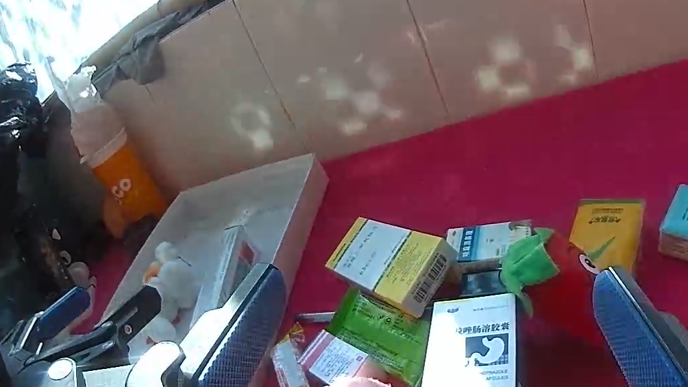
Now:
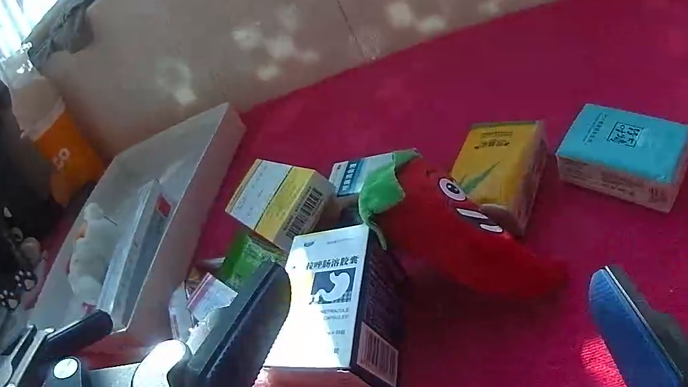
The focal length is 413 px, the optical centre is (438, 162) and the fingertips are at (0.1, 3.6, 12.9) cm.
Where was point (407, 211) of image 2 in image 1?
[556, 284]
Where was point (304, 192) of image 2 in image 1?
[432, 258]
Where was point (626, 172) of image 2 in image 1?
out of view
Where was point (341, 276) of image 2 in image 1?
[495, 341]
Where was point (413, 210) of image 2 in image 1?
[561, 283]
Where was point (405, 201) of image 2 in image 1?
[558, 276]
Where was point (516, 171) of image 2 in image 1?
[630, 246]
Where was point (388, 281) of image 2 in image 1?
[524, 344]
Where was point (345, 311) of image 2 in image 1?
[504, 373]
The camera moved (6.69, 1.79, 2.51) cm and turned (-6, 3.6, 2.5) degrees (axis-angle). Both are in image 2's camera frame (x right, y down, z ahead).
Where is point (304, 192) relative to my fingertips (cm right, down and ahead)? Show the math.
In image 1: (432, 258)
Lens distortion: small
Corrected for the turn = (432, 258) rotated by (6, -3.6, -2.5) degrees = (410, 214)
Shift in x = 410 - 304 = 106 px
Pixels from centre = 410 - 438 = -28 px
Depth = (focal length · move right - pixels from centre · move ahead) / shift = (413 · 6.69 - (-28) · 2.51) / 106 = (2762.97 - (-70.28)) / 106 = 2833.25 / 106 = 26.7 cm
Right of the camera ≈ -9.0 cm
Down from the camera ≈ 2.0 cm
Offset = (right, down, depth) - fingertips = (-9.0, 2.0, 26.7) - (0.1, 3.6, 12.9) = (-9.1, -1.6, 13.8) cm
Between the fingers? no
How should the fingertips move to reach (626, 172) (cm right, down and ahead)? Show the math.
In image 1: out of view, so can't triangulate
Depth by eye ≈ 20.9 cm
Right of the camera ≈ 10.2 cm
Down from the camera ≈ 0.6 cm
Offset = (right, down, depth) - fingertips = (10.2, 0.6, 20.9) - (0.1, 3.6, 12.9) = (10.1, -3.0, 8.0) cm
Between the fingers? no
